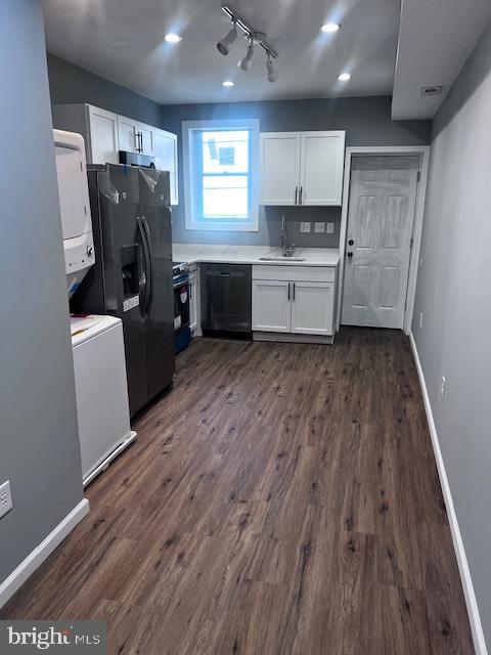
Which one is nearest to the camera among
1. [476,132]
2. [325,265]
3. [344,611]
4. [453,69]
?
[344,611]

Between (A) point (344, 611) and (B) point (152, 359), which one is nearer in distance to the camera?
(A) point (344, 611)

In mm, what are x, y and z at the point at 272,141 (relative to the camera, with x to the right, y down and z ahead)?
(286, -1962, 5012)

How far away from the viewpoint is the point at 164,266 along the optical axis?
348 centimetres

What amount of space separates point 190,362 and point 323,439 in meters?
1.81

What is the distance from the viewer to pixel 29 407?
187 cm

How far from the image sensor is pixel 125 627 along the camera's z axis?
5.57 feet

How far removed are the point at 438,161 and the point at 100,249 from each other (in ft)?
9.84

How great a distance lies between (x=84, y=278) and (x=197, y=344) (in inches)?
92.4

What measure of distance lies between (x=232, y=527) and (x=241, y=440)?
0.85 m

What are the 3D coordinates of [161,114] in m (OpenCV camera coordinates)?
(-0.98, -2.48, 5.52)

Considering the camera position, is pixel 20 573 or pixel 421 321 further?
pixel 421 321

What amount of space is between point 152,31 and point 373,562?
10.8 feet

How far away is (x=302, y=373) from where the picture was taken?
13.9ft

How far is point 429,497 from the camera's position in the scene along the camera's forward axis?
96.0 inches

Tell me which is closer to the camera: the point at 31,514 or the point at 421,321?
the point at 31,514

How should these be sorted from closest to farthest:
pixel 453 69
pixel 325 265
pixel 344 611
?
pixel 344 611
pixel 453 69
pixel 325 265

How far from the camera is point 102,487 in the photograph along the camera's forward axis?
2535mm

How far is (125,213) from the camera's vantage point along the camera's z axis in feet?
9.50

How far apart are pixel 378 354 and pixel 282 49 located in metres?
2.82

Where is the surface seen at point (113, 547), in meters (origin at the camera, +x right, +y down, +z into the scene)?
(-0.58, 0.97, 2.09)

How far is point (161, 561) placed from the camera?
6.61 feet

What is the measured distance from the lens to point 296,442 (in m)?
3.02
